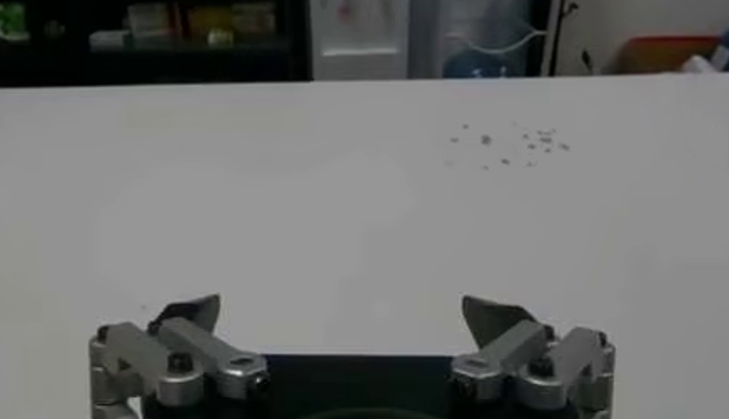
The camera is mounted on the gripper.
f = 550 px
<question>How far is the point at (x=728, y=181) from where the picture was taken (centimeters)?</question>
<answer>46.7 centimeters</answer>
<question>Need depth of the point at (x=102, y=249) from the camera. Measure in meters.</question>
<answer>0.398 meters</answer>
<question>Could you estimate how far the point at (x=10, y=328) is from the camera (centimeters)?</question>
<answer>33.5 centimeters</answer>
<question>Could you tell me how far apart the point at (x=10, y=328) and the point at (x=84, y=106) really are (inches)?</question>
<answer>13.9 inches</answer>
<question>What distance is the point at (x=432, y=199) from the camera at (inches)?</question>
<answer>17.6 inches</answer>
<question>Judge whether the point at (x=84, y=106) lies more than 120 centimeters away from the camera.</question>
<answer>no</answer>
